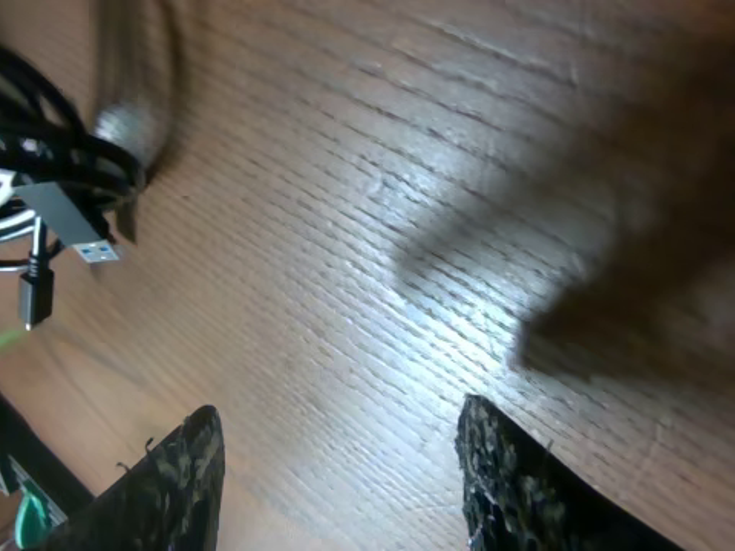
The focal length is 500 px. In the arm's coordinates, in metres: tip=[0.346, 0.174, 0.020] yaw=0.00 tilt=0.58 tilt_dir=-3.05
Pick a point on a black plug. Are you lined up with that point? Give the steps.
Black plug: at (35, 299)
Spot straight below the gripper: (405, 364)
Offset right in the image ≈ -0.142 m
Offset up in the image ≈ -0.019 m (as if seen from straight overhead; perspective puts the point's pixel above the landing spot)
Image right, in the arm's axes = (cos(yaw), sin(yaw)) = (cos(0.00), sin(0.00)) = (1.000, 0.000)
Image up, in the arm's axes = (-sin(yaw), cos(yaw)) = (0.000, 1.000)
Move = offset right × image right + offset up × image up = -0.142 × (1.000, 0.000) + (-0.019) × (0.000, 1.000) = (-0.142, -0.019) m
Target = tip + move = (0.346, 0.174) + (-0.142, -0.019) = (0.204, 0.155) m
Distance to move = √((-0.142)² + (-0.019)²) = 0.143 m
Lined up (within 0.02 m)? 0.143 ≥ 0.02, so no
